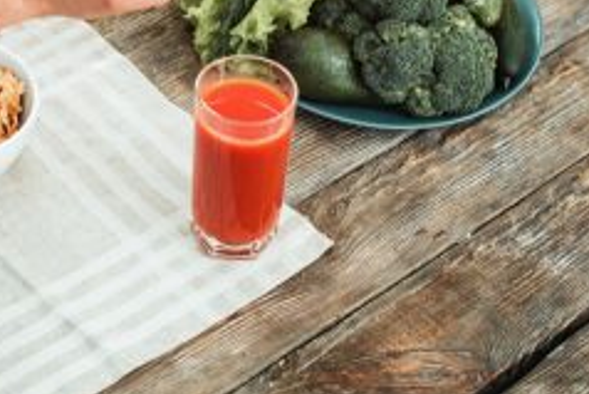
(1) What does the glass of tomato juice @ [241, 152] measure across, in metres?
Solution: 0.061 m
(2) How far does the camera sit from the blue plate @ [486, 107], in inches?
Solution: 59.9 in
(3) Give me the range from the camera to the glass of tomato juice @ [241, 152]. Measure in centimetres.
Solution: 136.8 cm
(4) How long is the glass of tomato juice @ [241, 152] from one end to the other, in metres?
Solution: 0.133 m
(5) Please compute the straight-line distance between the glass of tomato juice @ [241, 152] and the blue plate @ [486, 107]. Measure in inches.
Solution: 9.5 in
